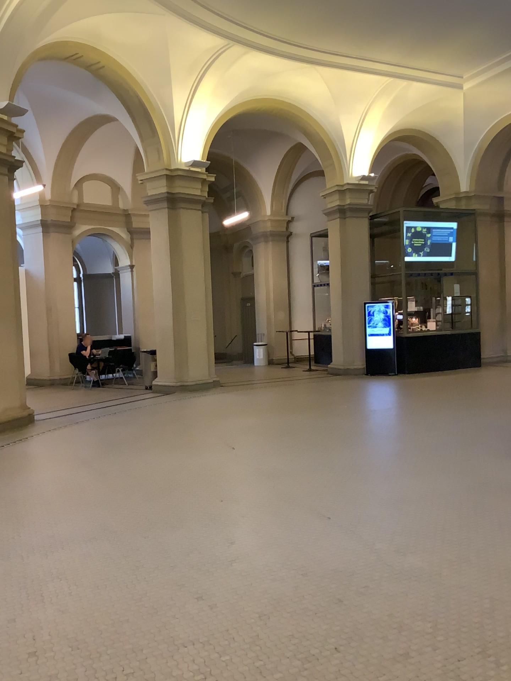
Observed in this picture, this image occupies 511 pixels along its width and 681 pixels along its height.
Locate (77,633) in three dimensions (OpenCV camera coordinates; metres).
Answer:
(-0.91, 1.54, 2.90)

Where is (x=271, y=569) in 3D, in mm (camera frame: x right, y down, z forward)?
(107, 1475, 3531)

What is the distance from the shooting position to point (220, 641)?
2.81 m

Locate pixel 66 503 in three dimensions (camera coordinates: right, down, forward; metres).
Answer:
(-1.62, 1.47, 4.88)

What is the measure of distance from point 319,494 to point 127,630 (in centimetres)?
233

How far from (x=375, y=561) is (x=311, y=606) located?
2.23ft

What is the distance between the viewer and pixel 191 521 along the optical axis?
4367mm

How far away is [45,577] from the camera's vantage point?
352cm

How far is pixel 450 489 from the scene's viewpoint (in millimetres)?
4879

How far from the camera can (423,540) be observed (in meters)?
3.88

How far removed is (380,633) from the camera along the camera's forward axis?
280 cm

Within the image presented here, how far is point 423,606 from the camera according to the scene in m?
3.02

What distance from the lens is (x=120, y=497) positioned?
196 inches

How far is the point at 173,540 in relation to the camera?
13.2 feet
